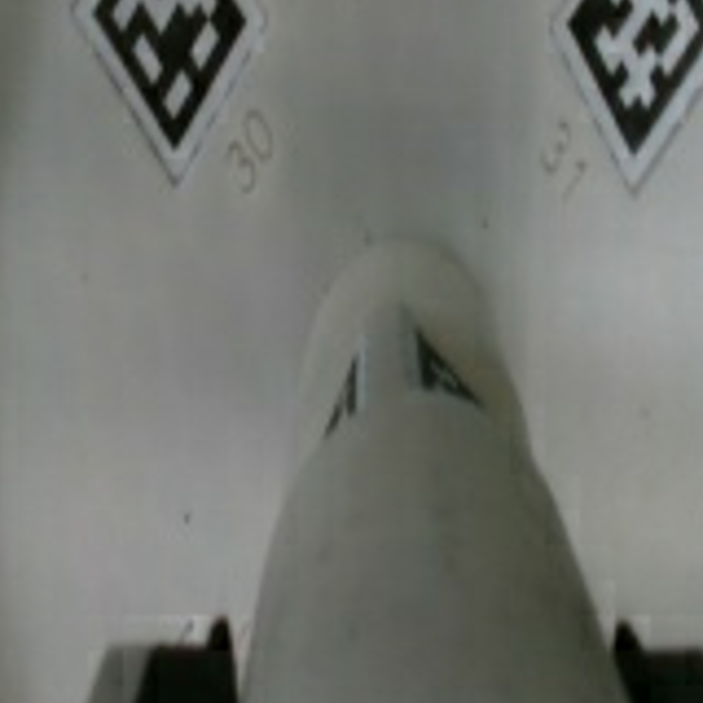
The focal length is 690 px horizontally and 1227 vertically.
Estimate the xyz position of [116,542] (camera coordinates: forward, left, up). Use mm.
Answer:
(148, 49, -23)

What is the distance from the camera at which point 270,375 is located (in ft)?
0.466

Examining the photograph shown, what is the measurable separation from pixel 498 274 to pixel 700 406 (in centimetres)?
4.5

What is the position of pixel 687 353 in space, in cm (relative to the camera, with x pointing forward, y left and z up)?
(13.8, -6.8, 0.0)

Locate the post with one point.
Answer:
[415,547]

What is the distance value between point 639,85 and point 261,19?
72 millimetres

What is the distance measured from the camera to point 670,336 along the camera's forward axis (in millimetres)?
138

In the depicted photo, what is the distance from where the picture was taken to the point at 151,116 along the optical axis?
0.135 meters

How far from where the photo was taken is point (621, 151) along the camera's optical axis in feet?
0.436

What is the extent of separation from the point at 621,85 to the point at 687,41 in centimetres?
1.3

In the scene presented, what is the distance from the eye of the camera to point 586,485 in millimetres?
143

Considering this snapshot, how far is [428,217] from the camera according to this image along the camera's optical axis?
13.6cm

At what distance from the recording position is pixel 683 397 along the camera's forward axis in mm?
140

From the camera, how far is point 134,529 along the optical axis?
0.485 feet

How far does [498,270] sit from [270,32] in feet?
0.169
